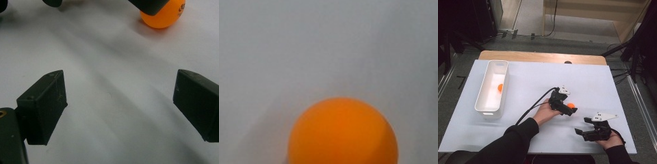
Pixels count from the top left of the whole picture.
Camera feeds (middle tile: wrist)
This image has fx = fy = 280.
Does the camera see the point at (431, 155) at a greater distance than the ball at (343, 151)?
yes
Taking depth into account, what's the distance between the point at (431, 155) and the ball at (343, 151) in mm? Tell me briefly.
Looks like 72mm.
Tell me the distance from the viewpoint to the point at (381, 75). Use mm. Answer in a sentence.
The point at (381, 75) sits about 163mm away.
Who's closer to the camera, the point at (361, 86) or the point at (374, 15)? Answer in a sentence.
That would be the point at (361, 86).
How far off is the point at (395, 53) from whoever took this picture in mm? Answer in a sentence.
It's 176mm away.
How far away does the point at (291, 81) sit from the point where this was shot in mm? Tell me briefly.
140mm, roughly.
